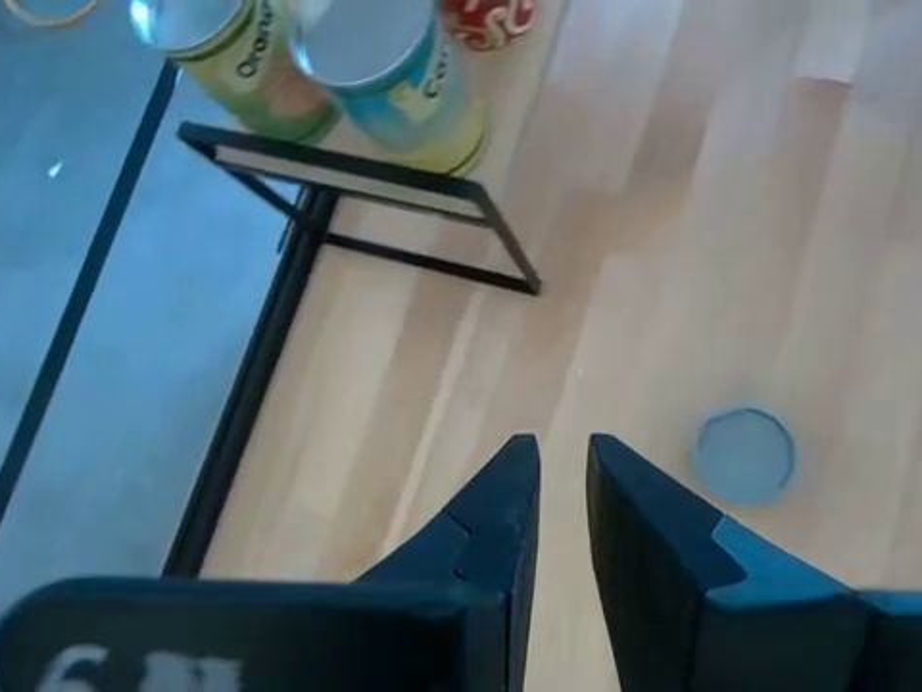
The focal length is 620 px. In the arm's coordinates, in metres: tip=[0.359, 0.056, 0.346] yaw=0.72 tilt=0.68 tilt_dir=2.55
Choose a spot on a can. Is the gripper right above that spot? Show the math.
Can: pixel (373, 49)
Where the gripper would land: (618, 525)
Gap right in the picture ~ -0.090 m
Gap up in the picture ~ 0.198 m
Picture right, in the arm's axes = (cos(yaw), sin(yaw)) = (cos(0.72), sin(0.72)) = (0.752, 0.659)
Picture up, in the arm's axes = (-sin(yaw), cos(yaw)) = (-0.659, 0.752)
Move = gap right * picture right + gap up * picture up = -0.090 * (0.752, 0.659) + 0.198 * (-0.659, 0.752) = (-0.198, 0.090) m
Goal = tip + move = (0.359, 0.056) + (-0.198, 0.090) = (0.161, 0.146) m
Length of the move = sqrt((-0.198)**2 + 0.090**2) = 0.217 m
Lined up (within 0.02 m)? 0.217 >= 0.02, so no
